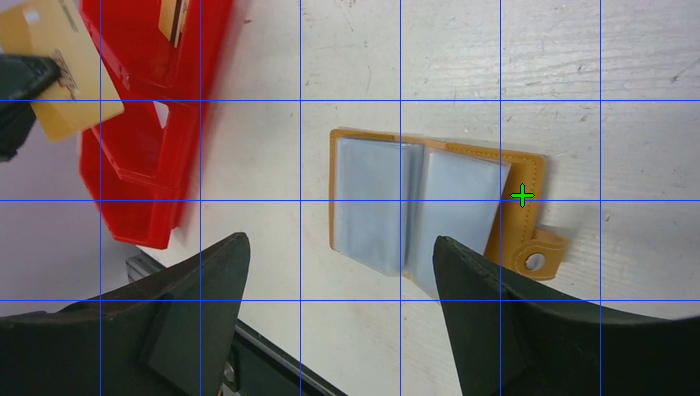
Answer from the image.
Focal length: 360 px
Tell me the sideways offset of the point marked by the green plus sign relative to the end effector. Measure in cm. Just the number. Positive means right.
10.0
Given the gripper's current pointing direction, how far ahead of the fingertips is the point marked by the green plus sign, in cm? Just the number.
4.6
